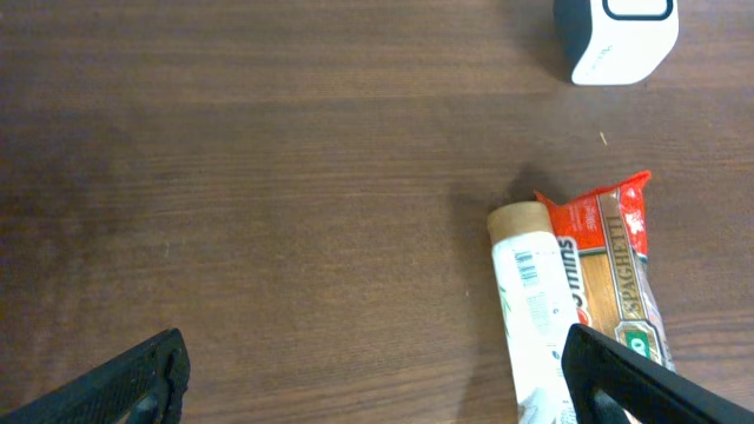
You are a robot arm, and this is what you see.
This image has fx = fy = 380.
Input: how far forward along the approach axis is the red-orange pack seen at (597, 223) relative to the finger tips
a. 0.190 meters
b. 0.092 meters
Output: a
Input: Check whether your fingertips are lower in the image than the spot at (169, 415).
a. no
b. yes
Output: a
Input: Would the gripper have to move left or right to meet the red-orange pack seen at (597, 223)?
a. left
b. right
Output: b
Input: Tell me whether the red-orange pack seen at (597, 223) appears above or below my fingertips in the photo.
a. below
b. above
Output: b
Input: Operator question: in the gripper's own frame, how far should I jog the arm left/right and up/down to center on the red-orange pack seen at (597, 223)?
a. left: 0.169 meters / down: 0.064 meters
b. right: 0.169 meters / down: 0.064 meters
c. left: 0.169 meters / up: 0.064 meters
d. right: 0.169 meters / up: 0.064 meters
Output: b
